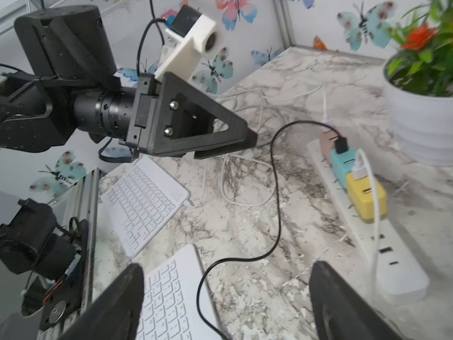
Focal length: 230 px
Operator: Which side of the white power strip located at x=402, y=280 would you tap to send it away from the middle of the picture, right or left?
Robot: left
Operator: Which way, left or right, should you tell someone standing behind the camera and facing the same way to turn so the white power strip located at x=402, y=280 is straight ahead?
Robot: right
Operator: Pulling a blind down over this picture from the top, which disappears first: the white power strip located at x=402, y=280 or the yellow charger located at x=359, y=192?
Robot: the yellow charger
